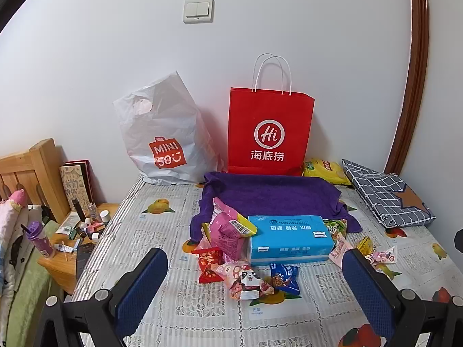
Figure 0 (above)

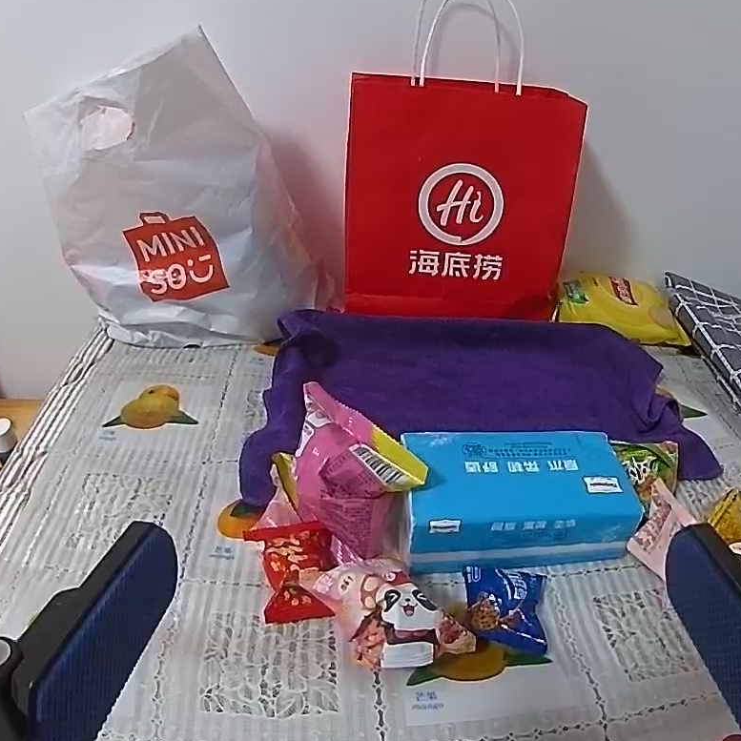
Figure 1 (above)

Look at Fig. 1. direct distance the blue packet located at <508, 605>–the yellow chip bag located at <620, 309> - 0.431 metres
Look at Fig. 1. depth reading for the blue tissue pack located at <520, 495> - 0.361 metres
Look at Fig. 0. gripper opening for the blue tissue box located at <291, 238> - 0.093 metres
